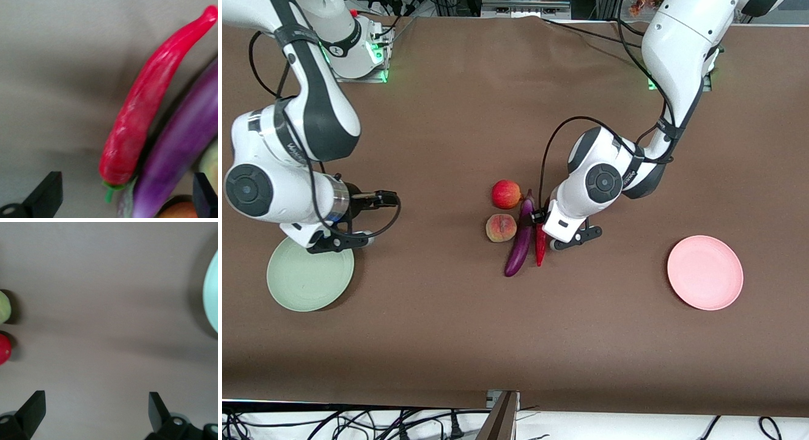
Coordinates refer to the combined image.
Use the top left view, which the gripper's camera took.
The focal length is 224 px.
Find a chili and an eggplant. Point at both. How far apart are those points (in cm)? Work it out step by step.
Chili: at (152, 97), depth ≈ 17.2 cm
Eggplant: at (216, 108), depth ≈ 16.5 cm
Gap across the image ≈ 4.7 cm
Depth gap = 17.2 - 16.5 = 0.7 cm
Distance = √(gap across the image² + depth gap²) = √(4.7² + 0.7²) = 4.8 cm
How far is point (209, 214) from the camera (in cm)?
11.1
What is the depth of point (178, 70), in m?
0.197
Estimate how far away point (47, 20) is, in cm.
16.4
